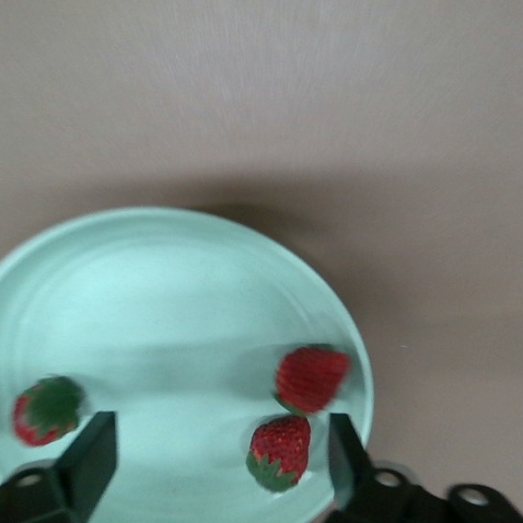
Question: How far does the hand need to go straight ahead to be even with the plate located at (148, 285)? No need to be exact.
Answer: approx. 2in

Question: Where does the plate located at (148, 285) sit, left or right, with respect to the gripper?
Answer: left

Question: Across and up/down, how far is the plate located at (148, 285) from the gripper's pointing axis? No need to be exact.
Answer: 2in to the left, 2in up

